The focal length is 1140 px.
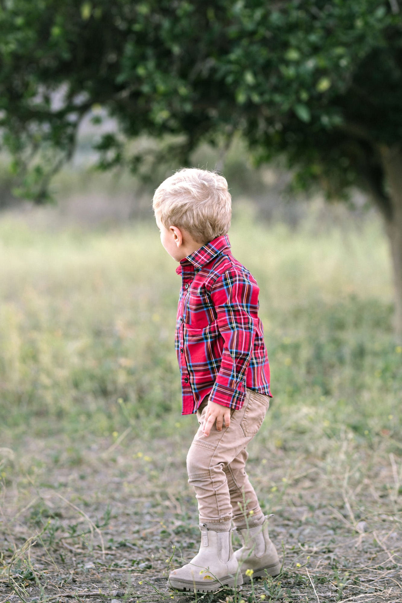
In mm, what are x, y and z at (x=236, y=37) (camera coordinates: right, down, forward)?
(273, -2026, 8773)

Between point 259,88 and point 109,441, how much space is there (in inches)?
113

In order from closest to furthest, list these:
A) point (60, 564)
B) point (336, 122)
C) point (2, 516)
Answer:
point (60, 564) → point (2, 516) → point (336, 122)

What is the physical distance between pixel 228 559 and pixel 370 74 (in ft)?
24.6

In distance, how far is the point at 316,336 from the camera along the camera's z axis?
12.5 metres

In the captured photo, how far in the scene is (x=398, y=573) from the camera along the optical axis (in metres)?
4.77

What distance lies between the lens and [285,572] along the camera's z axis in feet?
15.7

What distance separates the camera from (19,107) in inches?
380

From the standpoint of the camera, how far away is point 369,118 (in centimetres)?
1163

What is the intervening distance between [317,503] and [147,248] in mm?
15250

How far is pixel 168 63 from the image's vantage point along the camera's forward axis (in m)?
9.48

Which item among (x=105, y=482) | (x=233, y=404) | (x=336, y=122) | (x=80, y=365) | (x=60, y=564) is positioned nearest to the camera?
(x=233, y=404)

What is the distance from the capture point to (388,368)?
998 cm

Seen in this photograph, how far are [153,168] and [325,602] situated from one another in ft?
28.1

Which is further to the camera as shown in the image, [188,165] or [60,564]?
[188,165]

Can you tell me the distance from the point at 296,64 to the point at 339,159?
208 inches

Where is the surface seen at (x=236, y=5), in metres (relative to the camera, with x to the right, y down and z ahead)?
(0.25, -2.08, 8.04)

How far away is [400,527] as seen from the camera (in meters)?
5.53

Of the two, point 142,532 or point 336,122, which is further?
point 336,122

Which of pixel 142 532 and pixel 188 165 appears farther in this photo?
pixel 188 165

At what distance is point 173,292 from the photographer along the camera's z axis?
15859mm

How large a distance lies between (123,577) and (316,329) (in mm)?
8515

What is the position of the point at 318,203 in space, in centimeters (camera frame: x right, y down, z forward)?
(368, -307, 3575)
